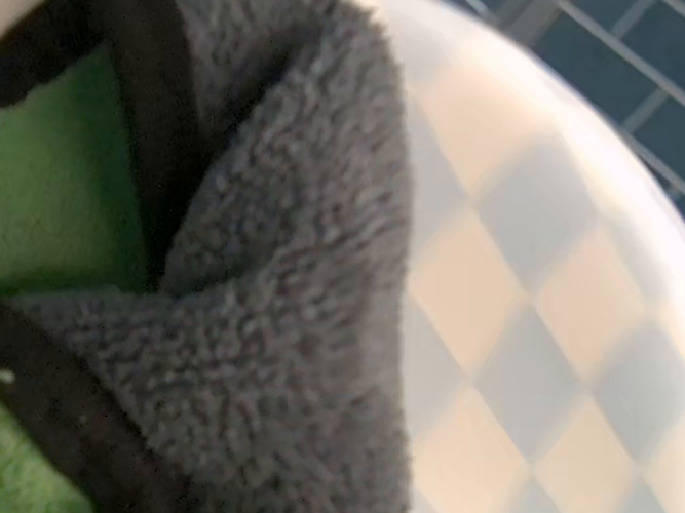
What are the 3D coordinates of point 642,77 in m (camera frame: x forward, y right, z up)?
(0.664, 0.222, 0.123)

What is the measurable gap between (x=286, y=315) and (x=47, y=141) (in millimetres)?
36

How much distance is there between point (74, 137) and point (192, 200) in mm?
18

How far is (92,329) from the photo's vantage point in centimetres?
7.1

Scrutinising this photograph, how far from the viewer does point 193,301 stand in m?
0.07

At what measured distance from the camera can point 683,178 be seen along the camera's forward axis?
2.106 feet

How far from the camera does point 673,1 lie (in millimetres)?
660

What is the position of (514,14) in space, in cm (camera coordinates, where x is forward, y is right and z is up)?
(70.9, 13.4, 18.8)

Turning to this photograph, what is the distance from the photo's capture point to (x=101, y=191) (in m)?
0.08

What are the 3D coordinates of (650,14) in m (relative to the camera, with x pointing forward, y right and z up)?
(0.667, 0.224, 0.167)

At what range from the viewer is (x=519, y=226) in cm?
17.0

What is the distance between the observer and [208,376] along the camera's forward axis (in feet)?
0.23

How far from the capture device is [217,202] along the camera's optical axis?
0.08 m

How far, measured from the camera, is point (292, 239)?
0.249 feet
